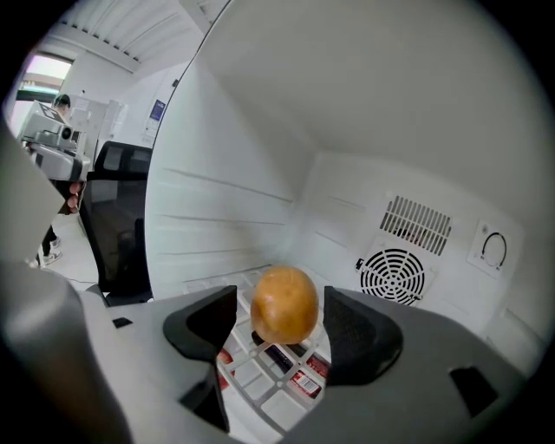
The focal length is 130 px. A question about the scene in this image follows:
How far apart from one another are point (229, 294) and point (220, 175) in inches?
4.19

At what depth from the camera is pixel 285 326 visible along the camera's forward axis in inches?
2.67

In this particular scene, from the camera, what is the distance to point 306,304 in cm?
7.4

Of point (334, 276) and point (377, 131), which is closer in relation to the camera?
point (377, 131)

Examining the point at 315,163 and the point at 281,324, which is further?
the point at 315,163

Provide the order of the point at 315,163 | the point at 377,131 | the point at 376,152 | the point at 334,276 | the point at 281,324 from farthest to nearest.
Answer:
the point at 315,163, the point at 334,276, the point at 376,152, the point at 377,131, the point at 281,324

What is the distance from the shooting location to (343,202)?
6.92 inches

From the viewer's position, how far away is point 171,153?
0.267ft

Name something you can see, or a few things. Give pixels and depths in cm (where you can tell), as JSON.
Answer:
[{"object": "round orange-brown fruit", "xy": [284, 306], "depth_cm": 7.1}, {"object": "wire shelf", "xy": [259, 375]}, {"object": "round fan grille", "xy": [396, 276], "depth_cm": 11.8}]

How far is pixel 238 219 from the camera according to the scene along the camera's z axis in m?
0.159

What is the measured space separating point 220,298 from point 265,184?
0.137 meters

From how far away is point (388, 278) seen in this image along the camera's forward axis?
0.414 ft

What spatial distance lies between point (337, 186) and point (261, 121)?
5.29 inches

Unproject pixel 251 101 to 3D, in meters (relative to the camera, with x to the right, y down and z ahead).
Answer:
(-0.027, -0.118, 0.100)

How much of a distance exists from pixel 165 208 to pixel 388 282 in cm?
25.0

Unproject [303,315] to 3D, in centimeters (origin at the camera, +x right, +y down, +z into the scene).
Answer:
(1.5, 5.7, 7.1)

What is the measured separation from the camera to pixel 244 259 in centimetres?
19.0

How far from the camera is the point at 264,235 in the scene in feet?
0.666
